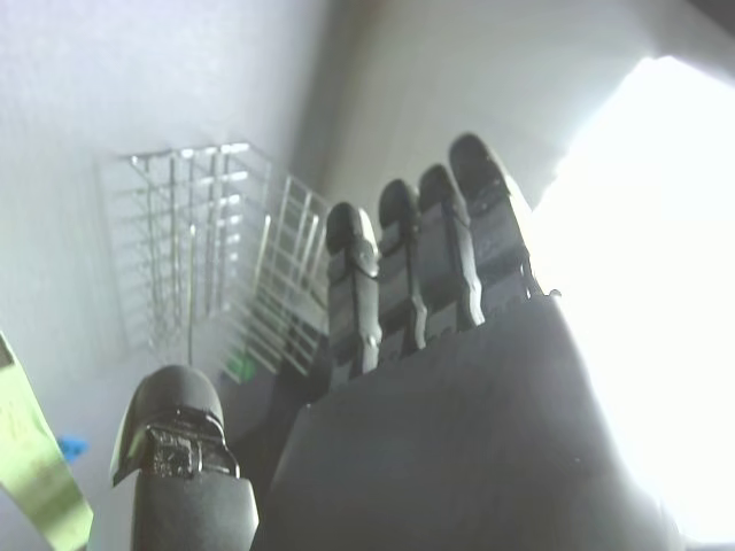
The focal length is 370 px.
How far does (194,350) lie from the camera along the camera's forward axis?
487 millimetres

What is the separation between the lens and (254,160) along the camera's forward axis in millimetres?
389

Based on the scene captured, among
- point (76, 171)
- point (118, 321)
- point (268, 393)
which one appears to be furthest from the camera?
point (268, 393)

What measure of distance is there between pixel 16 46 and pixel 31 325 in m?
0.21

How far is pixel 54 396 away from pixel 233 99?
33.0 cm

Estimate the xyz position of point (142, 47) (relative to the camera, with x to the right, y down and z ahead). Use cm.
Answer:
(-16.7, -16.2, 24.9)

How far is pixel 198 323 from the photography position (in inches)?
18.10

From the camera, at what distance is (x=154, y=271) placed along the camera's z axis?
366 mm

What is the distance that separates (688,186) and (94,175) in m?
0.52

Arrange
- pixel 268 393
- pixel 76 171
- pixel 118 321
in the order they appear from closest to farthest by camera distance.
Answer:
1. pixel 76 171
2. pixel 118 321
3. pixel 268 393

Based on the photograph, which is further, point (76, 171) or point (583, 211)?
point (583, 211)

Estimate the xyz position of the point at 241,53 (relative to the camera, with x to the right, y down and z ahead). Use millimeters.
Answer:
(-122, -195, 309)

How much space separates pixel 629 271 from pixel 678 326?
0.09 metres

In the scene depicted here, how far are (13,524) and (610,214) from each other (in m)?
0.74

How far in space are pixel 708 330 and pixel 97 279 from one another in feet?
2.01

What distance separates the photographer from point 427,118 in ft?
1.39

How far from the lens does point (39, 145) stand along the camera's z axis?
0.763ft

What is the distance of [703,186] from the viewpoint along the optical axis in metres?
0.35

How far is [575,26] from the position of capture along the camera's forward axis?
34.2cm

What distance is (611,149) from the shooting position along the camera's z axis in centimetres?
37.0

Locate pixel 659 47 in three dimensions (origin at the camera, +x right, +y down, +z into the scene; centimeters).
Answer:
(24.5, -21.5, 32.8)

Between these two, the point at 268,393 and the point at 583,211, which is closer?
the point at 583,211

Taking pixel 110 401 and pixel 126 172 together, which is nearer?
pixel 126 172
